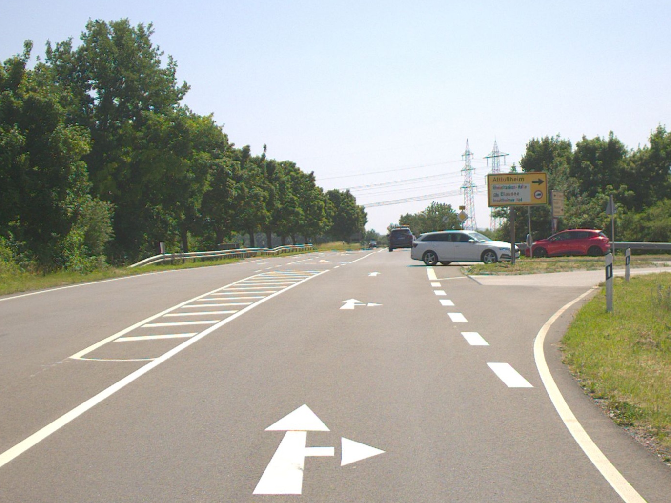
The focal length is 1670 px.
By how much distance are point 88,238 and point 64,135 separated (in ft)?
20.2

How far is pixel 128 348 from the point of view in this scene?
2073 centimetres

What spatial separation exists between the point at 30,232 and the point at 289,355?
43337 millimetres

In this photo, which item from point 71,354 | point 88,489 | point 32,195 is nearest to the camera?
point 88,489

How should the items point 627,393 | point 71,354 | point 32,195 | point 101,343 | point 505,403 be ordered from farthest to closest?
point 32,195 > point 101,343 > point 71,354 > point 627,393 > point 505,403

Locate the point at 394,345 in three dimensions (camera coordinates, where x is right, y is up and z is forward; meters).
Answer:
(0.77, -1.23, 22.07)

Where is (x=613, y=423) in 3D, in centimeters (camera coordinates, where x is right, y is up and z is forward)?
(223, -137, 1335)

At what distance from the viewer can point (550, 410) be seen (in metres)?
14.2

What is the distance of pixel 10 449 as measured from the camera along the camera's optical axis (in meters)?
11.5

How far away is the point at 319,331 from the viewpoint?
80.9ft

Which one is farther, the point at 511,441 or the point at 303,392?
the point at 303,392

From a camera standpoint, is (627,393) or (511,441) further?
(627,393)

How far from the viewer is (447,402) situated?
14.6 metres

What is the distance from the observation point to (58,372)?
17318 mm

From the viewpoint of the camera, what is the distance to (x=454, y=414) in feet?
45.3

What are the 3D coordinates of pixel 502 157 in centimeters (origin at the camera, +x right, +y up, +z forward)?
(632, 352, 6313)

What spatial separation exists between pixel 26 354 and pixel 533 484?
35.9ft

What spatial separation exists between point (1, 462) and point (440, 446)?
10.1ft

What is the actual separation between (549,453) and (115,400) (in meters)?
4.62

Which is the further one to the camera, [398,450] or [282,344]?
[282,344]

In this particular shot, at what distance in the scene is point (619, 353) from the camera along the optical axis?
2052cm

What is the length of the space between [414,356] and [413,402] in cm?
489

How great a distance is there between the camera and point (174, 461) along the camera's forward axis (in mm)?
10940
